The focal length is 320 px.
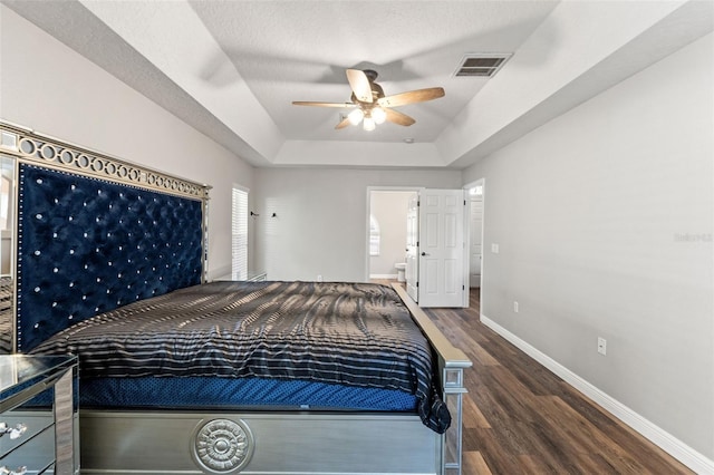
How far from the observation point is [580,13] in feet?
6.70

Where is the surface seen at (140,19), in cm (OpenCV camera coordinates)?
(-126, -126, 187)

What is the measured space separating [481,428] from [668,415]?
1106 mm

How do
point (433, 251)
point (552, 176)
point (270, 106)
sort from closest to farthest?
point (552, 176)
point (270, 106)
point (433, 251)

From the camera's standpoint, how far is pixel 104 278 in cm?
209

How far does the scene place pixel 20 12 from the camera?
161 cm

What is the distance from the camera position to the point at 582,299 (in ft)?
8.96

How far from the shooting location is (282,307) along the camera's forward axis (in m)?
2.28

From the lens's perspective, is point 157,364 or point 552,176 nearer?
point 157,364

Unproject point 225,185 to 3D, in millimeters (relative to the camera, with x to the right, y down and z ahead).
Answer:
(-1743, -690, 4281)

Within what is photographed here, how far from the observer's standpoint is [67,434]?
1.30 metres

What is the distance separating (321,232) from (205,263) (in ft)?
8.24

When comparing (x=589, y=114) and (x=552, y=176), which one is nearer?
(x=589, y=114)

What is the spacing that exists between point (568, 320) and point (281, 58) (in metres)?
3.42

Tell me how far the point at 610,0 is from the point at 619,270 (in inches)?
68.8

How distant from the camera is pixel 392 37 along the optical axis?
2428mm

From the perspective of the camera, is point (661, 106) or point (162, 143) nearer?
point (661, 106)

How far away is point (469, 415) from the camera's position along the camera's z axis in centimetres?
231

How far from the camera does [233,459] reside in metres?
1.61

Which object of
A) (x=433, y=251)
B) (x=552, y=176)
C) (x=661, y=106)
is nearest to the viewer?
(x=661, y=106)

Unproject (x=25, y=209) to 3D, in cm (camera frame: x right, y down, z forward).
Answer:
(-162, -14, 157)

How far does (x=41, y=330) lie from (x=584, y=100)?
4007mm

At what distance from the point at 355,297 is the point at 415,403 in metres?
1.13
